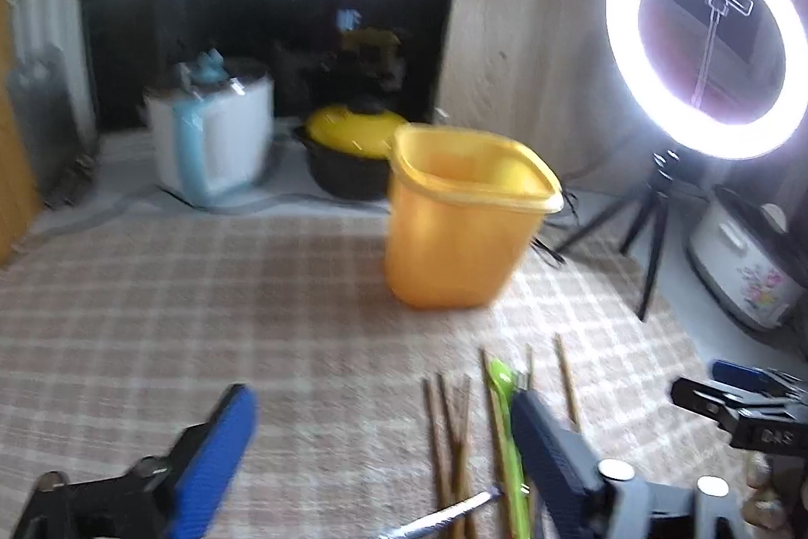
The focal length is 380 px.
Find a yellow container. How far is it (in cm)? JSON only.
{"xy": [470, 195], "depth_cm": 25.6}
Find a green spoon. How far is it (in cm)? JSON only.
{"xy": [501, 378], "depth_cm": 30.8}
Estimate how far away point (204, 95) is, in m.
0.345
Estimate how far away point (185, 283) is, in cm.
34.2
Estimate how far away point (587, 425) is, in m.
0.286
